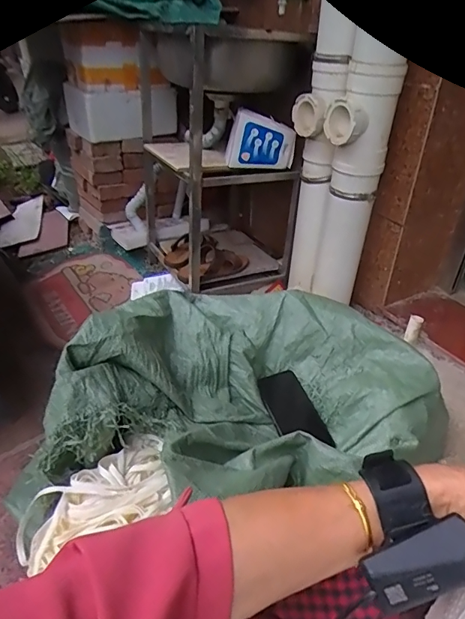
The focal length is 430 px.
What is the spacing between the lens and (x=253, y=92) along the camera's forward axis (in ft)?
3.850

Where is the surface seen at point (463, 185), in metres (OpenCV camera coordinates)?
(0.585, -0.314, 1.098)

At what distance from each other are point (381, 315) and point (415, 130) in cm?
46.7

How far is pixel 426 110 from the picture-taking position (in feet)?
3.064

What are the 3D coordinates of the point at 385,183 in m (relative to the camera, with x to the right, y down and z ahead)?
(0.372, -0.306, 1.051)

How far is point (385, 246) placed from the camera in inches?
43.94

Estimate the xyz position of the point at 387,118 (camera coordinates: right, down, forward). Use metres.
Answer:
(0.335, -0.414, 0.938)

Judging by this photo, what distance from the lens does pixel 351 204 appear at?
104.5 centimetres

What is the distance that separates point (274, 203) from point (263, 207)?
44mm

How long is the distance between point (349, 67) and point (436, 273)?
2.029ft

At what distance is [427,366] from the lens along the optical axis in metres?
0.726

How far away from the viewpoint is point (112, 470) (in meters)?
0.526

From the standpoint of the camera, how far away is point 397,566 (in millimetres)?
256

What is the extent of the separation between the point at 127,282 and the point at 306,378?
0.875 metres

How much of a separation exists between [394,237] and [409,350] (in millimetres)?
432

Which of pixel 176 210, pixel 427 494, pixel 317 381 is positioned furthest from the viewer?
pixel 176 210

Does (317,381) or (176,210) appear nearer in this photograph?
(317,381)

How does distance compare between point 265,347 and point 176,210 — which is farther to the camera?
point 176,210

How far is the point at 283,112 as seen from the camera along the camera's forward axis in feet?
4.001

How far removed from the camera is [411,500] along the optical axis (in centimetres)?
28.8

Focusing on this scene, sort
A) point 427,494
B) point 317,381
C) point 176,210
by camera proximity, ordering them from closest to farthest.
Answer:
1. point 427,494
2. point 317,381
3. point 176,210

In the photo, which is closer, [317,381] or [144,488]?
[144,488]

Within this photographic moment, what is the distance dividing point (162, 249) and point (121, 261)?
0.156 m
